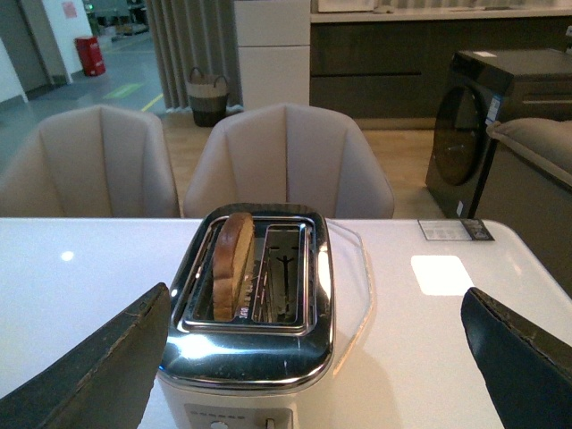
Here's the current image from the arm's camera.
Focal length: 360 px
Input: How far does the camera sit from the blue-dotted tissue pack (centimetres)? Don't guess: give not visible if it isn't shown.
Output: not visible
Input: Need the camera-distance difference: the dark appliance located at (492, 107) minus the point at (373, 201). Answer in centimetres. Don't guess: give not visible if it isn't shown.
Output: 73.6
Input: Find the toaster. Give the pixel, then the depth in centimetres. Don't guess: give not visible if it isn't shown.
Output: (251, 358), 26.5 centimeters
Input: Is the separation between the point at (231, 414) and the camera under 68 centimeters?
Output: yes
Input: If I'm looking through this camera, how far away is the point at (34, 311) (centimetres)?
Output: 55.8
Input: Would you say the bread sits under 23 centimeters away from the camera? Don't guess: give not visible if it isn't shown.
Output: no
